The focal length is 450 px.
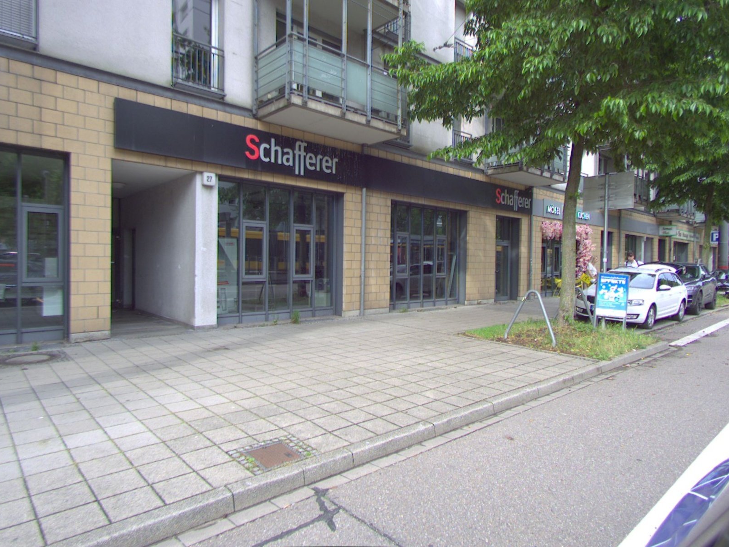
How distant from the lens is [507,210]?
1630 cm

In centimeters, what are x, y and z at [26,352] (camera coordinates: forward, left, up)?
(629, 490, -110)

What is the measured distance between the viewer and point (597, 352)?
768 cm

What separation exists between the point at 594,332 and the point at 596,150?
376 cm

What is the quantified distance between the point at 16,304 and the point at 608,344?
35.9 feet

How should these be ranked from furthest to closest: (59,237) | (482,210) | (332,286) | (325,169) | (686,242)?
(686,242)
(482,210)
(332,286)
(325,169)
(59,237)

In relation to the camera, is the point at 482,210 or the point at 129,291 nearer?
the point at 129,291

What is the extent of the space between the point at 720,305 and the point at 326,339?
16.6 metres

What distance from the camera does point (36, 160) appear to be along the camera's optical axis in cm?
762

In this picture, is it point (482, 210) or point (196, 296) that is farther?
point (482, 210)

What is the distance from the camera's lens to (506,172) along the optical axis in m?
15.0

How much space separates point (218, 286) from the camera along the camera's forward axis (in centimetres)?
1052

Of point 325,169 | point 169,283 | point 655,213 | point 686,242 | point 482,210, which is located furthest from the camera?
point 686,242

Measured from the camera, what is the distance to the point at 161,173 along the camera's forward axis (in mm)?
8847

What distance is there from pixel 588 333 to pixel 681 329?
4.58 meters

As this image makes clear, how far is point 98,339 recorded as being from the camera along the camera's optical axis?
7.30 meters

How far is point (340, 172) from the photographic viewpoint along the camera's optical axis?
1065 centimetres

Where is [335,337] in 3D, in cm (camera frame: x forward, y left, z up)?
(832, 55, -113)

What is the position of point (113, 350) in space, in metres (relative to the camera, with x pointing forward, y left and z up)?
(6.60, 3.77, -1.11)

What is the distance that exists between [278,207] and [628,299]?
45.4 ft

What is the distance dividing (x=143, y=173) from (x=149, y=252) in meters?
2.32

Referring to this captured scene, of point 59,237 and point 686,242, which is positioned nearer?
point 59,237

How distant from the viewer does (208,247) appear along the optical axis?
8.74 m
